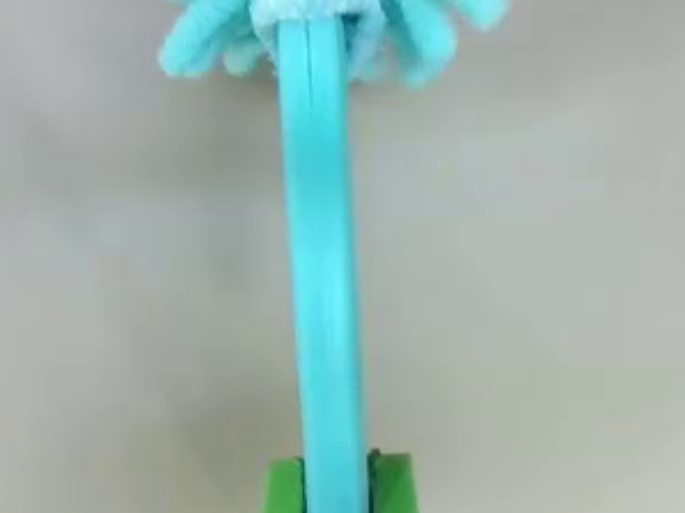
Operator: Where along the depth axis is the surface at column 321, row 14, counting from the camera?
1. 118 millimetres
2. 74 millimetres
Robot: 1.
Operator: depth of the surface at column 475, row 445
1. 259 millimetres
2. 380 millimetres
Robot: 1.
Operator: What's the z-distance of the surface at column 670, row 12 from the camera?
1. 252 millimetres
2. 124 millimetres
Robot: 1.
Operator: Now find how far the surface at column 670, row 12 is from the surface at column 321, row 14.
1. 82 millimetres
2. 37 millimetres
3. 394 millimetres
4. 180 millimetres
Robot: 4.
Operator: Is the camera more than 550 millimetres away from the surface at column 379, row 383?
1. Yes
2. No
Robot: 2.
